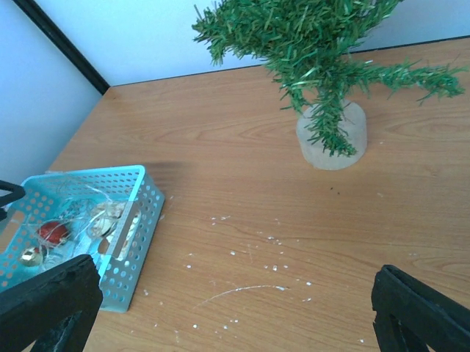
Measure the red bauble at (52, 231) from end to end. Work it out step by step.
Actual size ≈ 4.9 cm
Edge pixels: (43, 225), (65, 240)
Apparent size = √((65 - 43)² + (240 - 225)²) = 27 px
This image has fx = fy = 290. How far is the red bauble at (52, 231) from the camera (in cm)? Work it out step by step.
Distance = focal length × actual size / apparent size = 290 × 4.9 / 27 = 52.6 cm
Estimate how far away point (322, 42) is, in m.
0.29
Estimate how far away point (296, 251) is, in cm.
36.3
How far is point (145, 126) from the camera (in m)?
0.66
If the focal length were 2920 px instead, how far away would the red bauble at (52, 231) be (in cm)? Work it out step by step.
Distance = focal length × actual size / apparent size = 2920 × 4.9 / 27 = 529.9 cm
